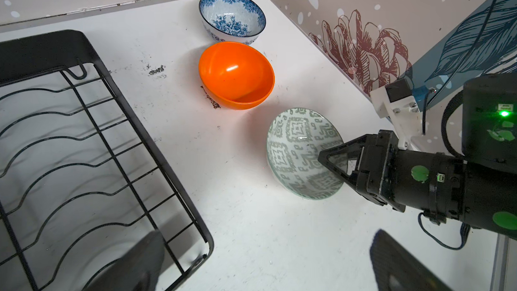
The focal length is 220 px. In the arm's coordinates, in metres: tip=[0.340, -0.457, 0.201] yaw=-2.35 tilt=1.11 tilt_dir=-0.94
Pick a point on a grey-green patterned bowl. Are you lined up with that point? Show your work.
Grey-green patterned bowl: pixel (302, 133)
Spot straight below the gripper: (214, 265)
Gap right in the image ≈ 0.110 m
Gap up in the image ≈ 0.163 m
Image right, in the arm's axes = (cos(yaw), sin(yaw)) = (cos(-2.35), sin(-2.35)) = (-0.703, -0.711)
Image up, in the arm's axes = (-sin(yaw), cos(yaw)) = (0.711, -0.703)
Move = gap right × image right + gap up × image up = 0.110 × (-0.703, -0.711) + 0.163 × (0.711, -0.703) = (0.039, -0.193) m
New position = tip + move = (0.340, -0.457) + (0.039, -0.193) = (0.379, -0.650) m
Length of the move = √(0.039² + (-0.193)²) = 0.197 m
Lined up (within 0.02 m)? 0.197 ≥ 0.02, so no
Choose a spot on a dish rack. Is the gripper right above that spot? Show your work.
Dish rack: pixel (70, 183)
Spot straight below the gripper: (214, 265)
Gap right in the image ≈ -0.165 m
Gap up in the image ≈ 0.067 m
Image right, in the arm's axes = (cos(yaw), sin(yaw)) = (cos(-2.35), sin(-2.35)) = (-0.703, -0.711)
Image up, in the arm's axes = (-sin(yaw), cos(yaw)) = (0.711, -0.703)
Move = gap right × image right + gap up × image up = -0.165 × (-0.703, -0.711) + 0.067 × (0.711, -0.703) = (0.164, 0.070) m
New position = tip + move = (0.340, -0.457) + (0.164, 0.070) = (0.504, -0.387) m
Length of the move = √(0.164² + 0.070²) = 0.178 m
Lined up (within 0.02 m)? 0.178 ≥ 0.02, so no
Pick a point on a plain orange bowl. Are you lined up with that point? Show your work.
Plain orange bowl: pixel (236, 70)
Spot straight below the gripper: (214, 265)
Gap right in the image ≈ -0.003 m
Gap up in the image ≈ 0.252 m
Image right, in the arm's axes = (cos(yaw), sin(yaw)) = (cos(-2.35), sin(-2.35)) = (-0.703, -0.711)
Image up, in the arm's axes = (-sin(yaw), cos(yaw)) = (0.711, -0.703)
Move = gap right × image right + gap up × image up = -0.003 × (-0.703, -0.711) + 0.252 × (0.711, -0.703) = (0.181, -0.175) m
New position = tip + move = (0.340, -0.457) + (0.181, -0.175) = (0.521, -0.632) m
Length of the move = √(0.181² + (-0.175)²) = 0.252 m
Lined up (within 0.02 m)? 0.252 ≥ 0.02, so no
